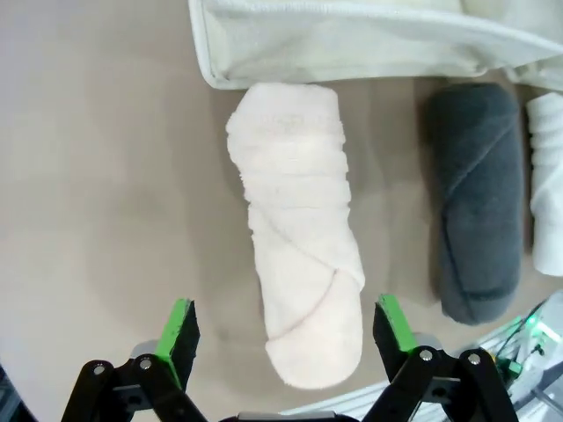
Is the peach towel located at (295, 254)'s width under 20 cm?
yes
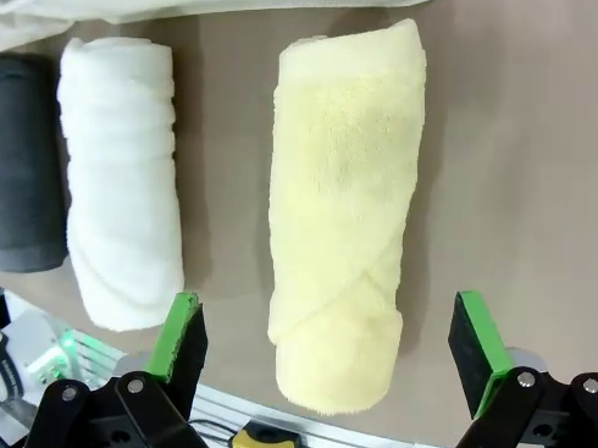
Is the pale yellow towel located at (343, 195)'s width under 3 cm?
no
